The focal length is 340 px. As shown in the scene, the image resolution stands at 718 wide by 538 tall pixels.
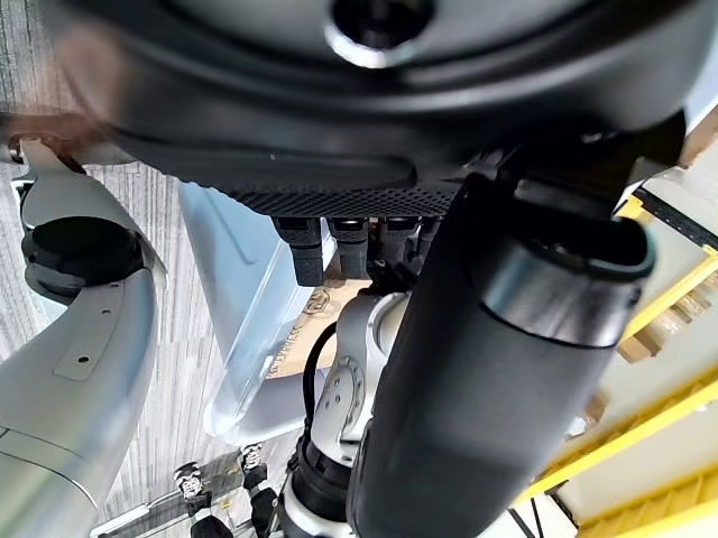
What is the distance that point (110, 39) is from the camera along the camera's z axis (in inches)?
1.55

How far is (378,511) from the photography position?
83mm

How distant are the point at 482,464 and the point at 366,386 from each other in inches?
5.94

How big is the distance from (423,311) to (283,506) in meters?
0.253

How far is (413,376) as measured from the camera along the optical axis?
0.205 feet

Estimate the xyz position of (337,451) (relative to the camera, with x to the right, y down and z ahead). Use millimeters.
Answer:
(-25, 110, 221)

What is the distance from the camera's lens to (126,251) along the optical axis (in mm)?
315

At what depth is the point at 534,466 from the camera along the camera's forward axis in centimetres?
6.1

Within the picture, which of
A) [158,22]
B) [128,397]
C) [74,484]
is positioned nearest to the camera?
[158,22]

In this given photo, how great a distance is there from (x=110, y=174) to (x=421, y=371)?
785 mm

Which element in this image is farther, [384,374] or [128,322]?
[128,322]

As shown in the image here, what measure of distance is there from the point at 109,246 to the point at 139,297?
0.213ft

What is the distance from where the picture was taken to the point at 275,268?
0.210 metres

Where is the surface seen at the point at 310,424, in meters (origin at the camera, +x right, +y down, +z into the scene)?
(-0.048, 0.104, 0.249)

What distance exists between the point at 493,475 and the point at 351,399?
15.9 centimetres

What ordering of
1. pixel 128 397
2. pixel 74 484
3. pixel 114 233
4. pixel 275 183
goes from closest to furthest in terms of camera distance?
1. pixel 275 183
2. pixel 74 484
3. pixel 128 397
4. pixel 114 233

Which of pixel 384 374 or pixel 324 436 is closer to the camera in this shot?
pixel 384 374

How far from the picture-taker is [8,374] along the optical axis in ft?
0.673

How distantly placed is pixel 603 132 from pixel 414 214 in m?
0.055

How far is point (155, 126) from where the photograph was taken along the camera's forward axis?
5.1 cm

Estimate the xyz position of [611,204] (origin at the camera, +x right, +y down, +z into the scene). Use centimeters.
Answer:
(3.4, -1.1, 4.9)

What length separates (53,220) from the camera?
1.040 feet
